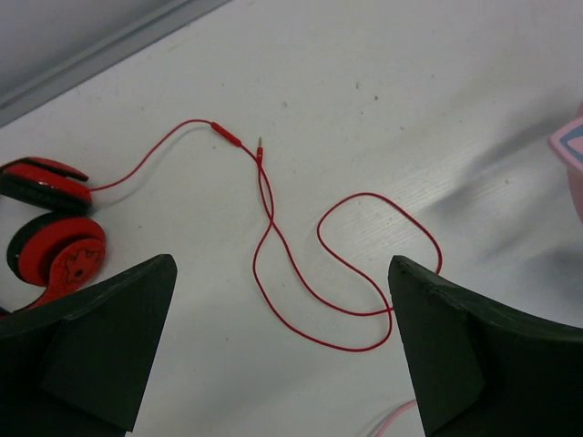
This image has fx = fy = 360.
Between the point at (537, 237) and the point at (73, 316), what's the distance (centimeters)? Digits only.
43.0
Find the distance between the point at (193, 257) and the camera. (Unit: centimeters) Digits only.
41.2
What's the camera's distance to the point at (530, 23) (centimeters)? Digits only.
40.7
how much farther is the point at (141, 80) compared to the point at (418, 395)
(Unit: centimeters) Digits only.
33.1
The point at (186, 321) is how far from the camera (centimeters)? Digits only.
40.3
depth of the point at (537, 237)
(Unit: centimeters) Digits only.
37.7
